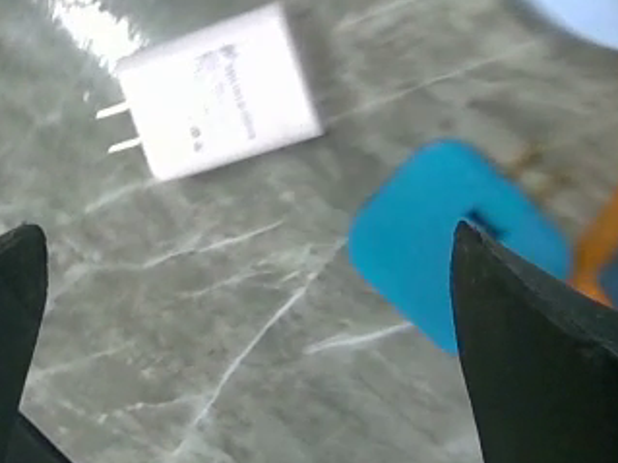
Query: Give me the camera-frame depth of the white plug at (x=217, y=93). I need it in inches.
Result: 9.5 inches
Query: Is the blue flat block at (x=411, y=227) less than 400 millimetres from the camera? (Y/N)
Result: Y
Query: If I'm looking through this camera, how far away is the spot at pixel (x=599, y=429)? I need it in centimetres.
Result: 8.3 centimetres
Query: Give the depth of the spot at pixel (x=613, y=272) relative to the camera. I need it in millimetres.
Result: 232 millimetres
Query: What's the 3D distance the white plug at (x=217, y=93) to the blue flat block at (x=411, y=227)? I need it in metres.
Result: 0.078 metres
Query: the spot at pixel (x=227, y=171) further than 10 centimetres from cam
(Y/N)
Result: Y
